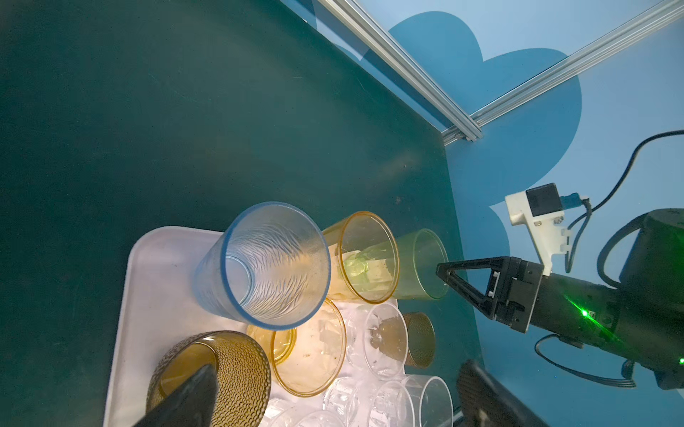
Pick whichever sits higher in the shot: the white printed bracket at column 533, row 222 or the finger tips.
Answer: the white printed bracket at column 533, row 222
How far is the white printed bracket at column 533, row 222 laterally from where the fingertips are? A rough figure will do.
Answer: 21 cm right
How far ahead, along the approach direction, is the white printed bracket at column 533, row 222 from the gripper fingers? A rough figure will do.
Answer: 16 cm
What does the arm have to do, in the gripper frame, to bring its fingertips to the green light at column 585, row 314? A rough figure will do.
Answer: 23 cm right, 7 cm down, 10 cm forward
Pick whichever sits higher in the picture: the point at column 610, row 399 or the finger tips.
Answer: the finger tips
